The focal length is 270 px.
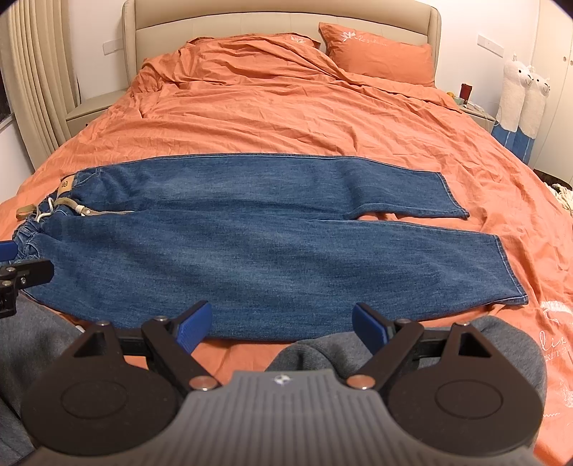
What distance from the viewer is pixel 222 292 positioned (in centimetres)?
32.2

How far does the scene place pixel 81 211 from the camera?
0.397 metres

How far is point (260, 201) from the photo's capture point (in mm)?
443

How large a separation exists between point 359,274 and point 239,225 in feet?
0.576

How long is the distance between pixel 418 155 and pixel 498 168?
0.315 meters

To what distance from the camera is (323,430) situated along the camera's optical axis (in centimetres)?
4.1

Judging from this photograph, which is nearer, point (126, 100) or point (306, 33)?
point (126, 100)

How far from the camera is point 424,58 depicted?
3.624ft

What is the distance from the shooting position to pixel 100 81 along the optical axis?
126.1 cm

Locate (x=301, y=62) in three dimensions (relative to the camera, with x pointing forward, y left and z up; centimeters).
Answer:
(100.2, -7.1, 79.7)

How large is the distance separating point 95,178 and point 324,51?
1.320 metres

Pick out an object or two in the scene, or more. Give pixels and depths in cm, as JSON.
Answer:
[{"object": "orange pillow", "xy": [380, 57], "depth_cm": 107.6}, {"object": "jeans", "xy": [251, 244], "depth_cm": 35.5}]

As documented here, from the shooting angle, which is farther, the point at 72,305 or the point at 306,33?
the point at 306,33

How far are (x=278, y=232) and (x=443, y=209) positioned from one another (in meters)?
0.347

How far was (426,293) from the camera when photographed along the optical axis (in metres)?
0.309

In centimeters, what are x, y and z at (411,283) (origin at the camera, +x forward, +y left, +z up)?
(32.4, -16.6, -5.6)

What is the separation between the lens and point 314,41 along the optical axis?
113.5 centimetres

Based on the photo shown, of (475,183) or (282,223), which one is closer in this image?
(282,223)
